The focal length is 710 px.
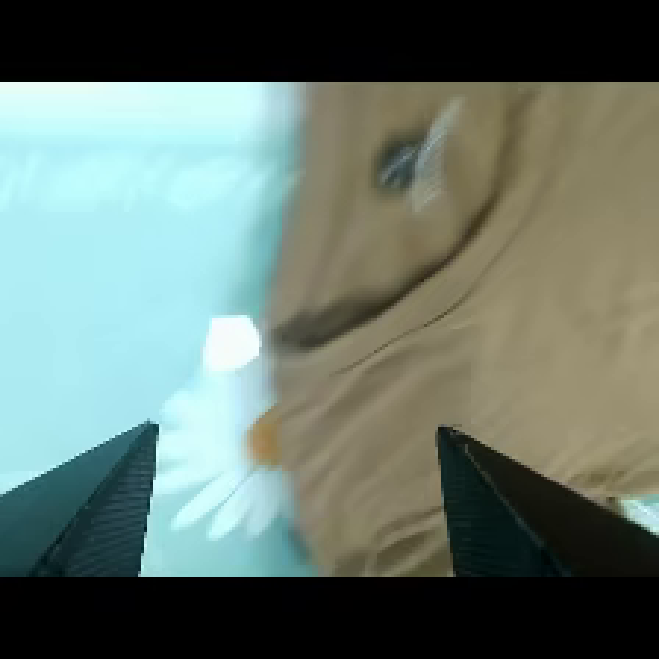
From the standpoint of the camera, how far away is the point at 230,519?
1.004 ft

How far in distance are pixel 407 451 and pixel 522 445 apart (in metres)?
0.083

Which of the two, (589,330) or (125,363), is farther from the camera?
(589,330)

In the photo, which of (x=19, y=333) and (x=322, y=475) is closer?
(x=19, y=333)

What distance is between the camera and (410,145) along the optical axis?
245 millimetres

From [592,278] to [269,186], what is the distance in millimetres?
183

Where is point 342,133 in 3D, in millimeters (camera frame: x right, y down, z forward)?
(12, -68, 232)

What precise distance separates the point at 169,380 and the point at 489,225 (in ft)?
0.462

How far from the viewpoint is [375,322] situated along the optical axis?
281 mm

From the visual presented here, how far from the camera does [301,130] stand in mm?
223

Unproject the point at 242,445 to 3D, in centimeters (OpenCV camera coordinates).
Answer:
(-2.6, 4.2, 28.5)

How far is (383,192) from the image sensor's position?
251mm

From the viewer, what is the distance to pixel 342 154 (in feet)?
0.773

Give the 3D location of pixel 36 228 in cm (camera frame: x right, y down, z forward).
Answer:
(-7.7, -3.2, 20.0)

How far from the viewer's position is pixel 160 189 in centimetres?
21.2

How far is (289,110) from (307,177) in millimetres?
24

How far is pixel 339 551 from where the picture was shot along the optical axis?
35.4 centimetres

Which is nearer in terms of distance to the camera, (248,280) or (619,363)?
(248,280)

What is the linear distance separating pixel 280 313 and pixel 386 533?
165 mm

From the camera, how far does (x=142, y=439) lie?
109mm

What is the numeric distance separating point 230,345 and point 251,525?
10.1 centimetres
